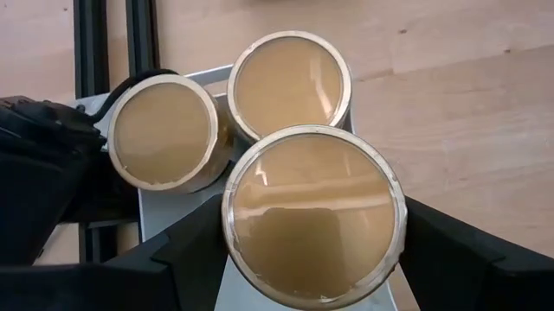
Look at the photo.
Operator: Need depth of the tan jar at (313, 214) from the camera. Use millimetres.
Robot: ~82 mm
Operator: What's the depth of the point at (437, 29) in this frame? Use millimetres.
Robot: ~243 mm
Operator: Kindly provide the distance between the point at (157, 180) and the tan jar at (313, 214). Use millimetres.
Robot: ~84 mm
